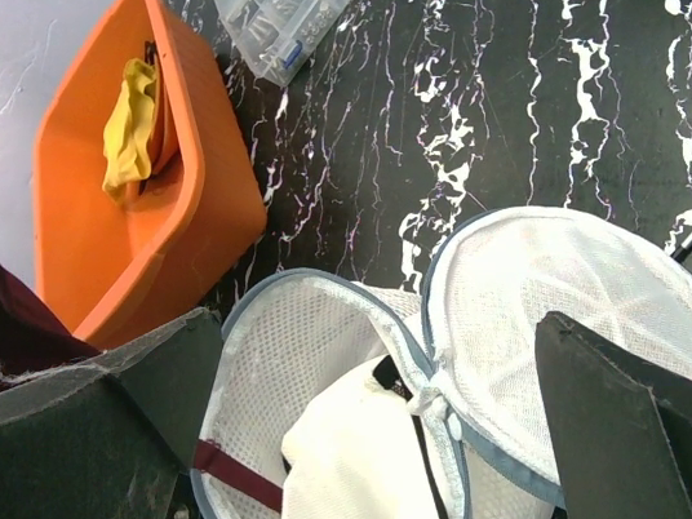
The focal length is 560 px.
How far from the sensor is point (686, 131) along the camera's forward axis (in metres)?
0.30

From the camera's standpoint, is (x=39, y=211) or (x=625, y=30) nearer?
(x=625, y=30)

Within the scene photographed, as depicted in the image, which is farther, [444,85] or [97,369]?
[444,85]

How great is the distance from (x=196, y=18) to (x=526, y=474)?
746 millimetres

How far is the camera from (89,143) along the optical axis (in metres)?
0.76

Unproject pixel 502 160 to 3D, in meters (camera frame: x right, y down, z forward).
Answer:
(0.109, -0.068, 0.378)

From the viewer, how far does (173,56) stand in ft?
1.75

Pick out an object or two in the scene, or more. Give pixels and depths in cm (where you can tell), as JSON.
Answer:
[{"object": "bag", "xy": [372, 418]}, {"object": "red strap", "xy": [235, 479], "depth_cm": 30.5}]

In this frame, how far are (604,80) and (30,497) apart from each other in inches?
14.19

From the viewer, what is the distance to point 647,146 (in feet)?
1.01

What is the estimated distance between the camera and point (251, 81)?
0.63 m

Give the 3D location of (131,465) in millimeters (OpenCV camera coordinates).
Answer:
(-38, 37, 104)

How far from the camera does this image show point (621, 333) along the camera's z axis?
0.695 feet

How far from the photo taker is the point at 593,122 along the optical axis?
1.105ft

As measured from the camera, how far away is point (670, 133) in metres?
0.30

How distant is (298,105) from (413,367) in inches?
15.61

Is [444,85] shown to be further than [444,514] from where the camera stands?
Yes

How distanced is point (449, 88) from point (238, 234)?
0.23m
